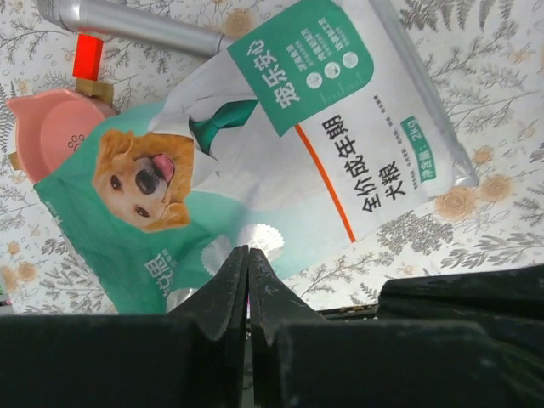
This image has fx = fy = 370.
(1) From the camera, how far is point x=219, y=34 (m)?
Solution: 0.391
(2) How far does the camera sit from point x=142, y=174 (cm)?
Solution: 32.2
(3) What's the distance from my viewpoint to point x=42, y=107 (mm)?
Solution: 408
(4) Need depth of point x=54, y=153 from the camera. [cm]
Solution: 43.4
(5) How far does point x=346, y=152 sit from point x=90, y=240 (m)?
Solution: 0.268
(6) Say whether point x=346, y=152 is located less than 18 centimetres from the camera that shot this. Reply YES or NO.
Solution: NO.
